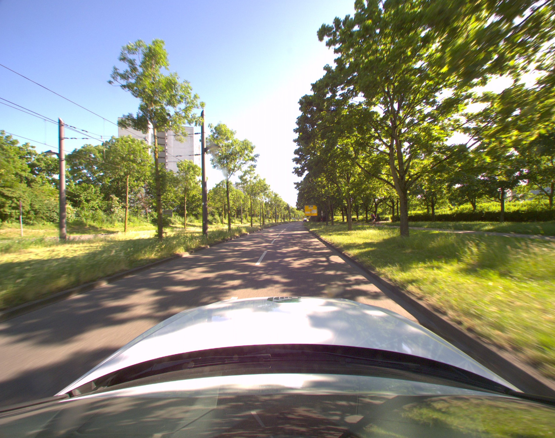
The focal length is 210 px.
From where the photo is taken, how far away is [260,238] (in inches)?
652

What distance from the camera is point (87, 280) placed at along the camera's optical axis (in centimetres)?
475

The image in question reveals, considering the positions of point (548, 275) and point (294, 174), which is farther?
point (294, 174)

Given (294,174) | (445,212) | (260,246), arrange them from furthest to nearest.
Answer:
(445,212) > (294,174) > (260,246)

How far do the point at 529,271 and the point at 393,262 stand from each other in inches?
101

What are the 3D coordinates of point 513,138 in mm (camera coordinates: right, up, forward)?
(5683, 1910, 5089)

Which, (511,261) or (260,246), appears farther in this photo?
(260,246)

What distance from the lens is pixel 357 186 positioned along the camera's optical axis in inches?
678

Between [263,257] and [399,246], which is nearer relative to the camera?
[263,257]

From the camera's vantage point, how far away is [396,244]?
938 centimetres

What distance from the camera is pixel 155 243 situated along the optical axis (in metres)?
8.61

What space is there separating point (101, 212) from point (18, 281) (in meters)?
33.9

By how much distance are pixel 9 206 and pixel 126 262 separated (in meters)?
25.6

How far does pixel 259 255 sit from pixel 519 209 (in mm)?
34344

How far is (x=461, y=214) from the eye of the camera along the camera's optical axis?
1220 inches

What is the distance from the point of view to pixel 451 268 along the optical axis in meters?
5.12

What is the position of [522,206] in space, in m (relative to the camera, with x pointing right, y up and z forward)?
(29.36, 1.37, 25.33)

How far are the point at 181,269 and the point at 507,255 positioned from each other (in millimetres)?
8657

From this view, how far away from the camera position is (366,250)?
798 cm

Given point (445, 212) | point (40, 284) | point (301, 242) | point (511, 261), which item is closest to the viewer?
point (40, 284)

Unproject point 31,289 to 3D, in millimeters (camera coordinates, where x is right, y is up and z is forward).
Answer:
(-4659, -1314, 3865)

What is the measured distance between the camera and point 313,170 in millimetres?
14895

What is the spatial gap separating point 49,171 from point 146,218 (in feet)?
46.4
